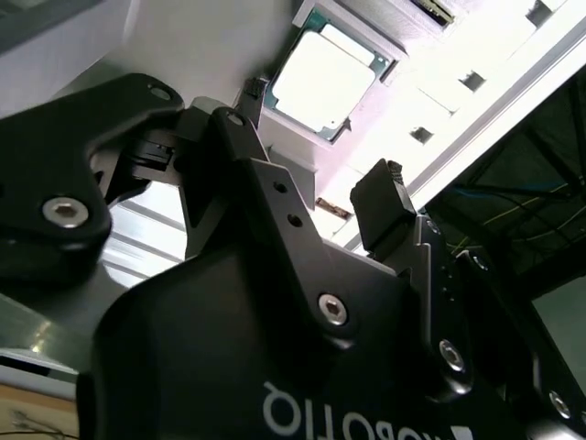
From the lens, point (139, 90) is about 0.100 m away.
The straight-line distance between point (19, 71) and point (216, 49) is 0.103 m.
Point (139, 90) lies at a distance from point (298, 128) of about 0.119 m.
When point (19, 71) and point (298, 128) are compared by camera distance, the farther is point (298, 128).
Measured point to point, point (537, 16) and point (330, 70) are 0.107 m apart.
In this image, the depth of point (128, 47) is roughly 0.191 m.
